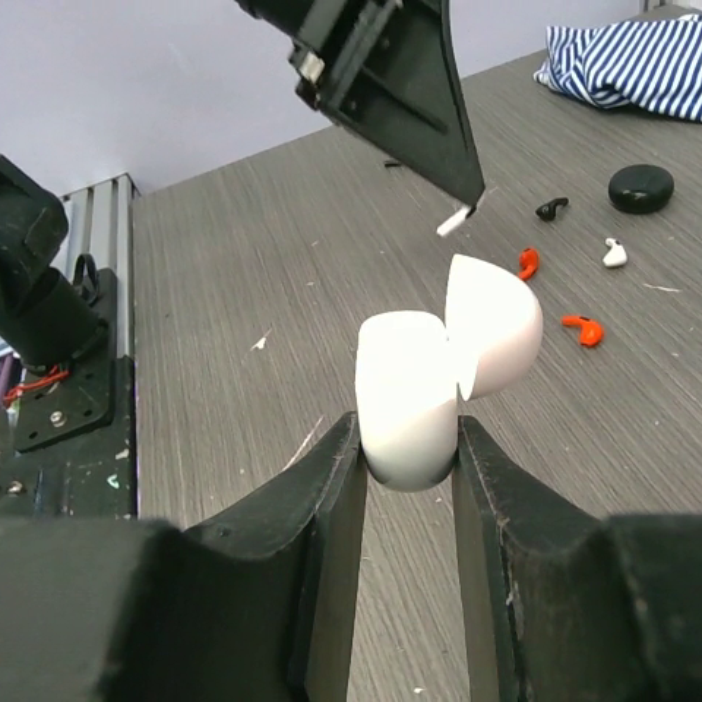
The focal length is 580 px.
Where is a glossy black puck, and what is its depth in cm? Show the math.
Location: (641, 189)
Endpoints: (609, 188), (673, 188)
Span in pixels = 673 − 609 = 64 px
True span ≈ 4.7 cm
Depth = focal length × true span / span in pixels = 580 × 4.7 / 64 = 42.6 cm
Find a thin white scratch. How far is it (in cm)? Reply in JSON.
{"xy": [319, 417], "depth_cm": 37.6}
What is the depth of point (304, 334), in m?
0.432
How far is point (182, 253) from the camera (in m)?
0.544
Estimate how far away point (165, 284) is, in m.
0.514
